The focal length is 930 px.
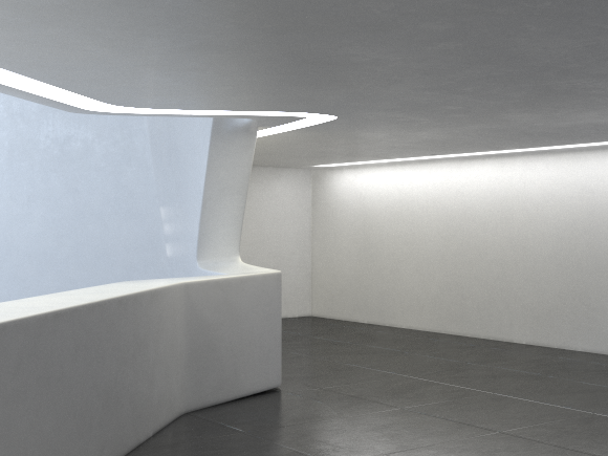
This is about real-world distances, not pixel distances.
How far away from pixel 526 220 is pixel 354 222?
216 inches

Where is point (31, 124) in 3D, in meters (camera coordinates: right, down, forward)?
(-5.45, -2.09, 19.11)

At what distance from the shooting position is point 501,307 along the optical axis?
1900 centimetres

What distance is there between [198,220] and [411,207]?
7339 mm

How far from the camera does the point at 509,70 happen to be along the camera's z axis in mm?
8948

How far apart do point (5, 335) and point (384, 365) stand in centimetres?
946

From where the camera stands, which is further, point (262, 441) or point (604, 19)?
point (262, 441)

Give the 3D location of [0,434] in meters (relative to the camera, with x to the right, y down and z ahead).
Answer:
(-2.27, 1.55, 7.13)

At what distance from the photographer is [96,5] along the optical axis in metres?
6.06

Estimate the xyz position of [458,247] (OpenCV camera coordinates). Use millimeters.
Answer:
(3356, 432, 19997)

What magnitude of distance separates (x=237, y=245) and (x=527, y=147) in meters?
5.76

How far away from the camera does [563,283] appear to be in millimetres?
17693

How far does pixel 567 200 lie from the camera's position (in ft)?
57.8

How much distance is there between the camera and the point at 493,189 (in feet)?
62.9

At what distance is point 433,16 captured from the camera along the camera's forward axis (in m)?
6.59

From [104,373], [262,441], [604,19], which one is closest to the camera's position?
[604,19]

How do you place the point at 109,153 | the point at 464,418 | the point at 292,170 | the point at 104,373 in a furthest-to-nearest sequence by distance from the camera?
the point at 292,170, the point at 109,153, the point at 464,418, the point at 104,373

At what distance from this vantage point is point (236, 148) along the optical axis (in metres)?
14.3

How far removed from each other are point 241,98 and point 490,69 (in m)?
2.97

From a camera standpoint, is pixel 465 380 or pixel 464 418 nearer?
pixel 464 418

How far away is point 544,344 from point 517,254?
1902 millimetres

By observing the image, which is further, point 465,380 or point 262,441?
point 465,380

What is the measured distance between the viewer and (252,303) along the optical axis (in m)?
13.1
